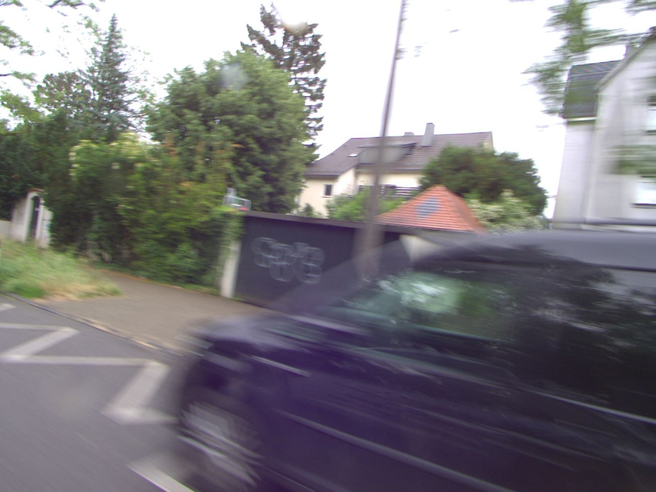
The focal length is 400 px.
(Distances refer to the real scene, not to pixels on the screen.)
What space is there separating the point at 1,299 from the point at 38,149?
668 inches

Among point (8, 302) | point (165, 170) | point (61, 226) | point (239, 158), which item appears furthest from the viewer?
point (239, 158)

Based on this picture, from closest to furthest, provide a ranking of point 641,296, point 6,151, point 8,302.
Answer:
point 641,296, point 8,302, point 6,151

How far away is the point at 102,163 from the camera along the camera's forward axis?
13.8 meters

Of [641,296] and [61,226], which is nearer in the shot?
[641,296]

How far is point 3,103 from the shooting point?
14.7 m

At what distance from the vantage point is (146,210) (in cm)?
1226

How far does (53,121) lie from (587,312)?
2282 cm

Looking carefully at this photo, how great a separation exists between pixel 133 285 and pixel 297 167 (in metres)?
14.3

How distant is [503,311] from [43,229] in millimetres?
20557

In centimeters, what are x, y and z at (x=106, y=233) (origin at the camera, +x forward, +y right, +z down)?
(1323, -739, -39)

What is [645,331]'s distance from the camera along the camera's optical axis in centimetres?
161

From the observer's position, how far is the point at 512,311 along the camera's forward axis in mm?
1799

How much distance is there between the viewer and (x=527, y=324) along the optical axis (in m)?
1.74

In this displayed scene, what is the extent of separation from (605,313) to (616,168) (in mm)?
3352

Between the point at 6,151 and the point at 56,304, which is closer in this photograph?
the point at 56,304

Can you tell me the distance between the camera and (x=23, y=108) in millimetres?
15175

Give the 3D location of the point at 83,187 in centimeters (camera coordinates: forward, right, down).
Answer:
(1426, -879, -201)

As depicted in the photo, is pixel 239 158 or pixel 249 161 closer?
pixel 249 161

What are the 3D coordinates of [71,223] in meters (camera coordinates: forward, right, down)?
(15.12, -9.78, -0.83)

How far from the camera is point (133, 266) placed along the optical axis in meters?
14.1

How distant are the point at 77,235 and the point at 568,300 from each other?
672 inches

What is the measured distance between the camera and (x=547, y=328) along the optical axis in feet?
5.66
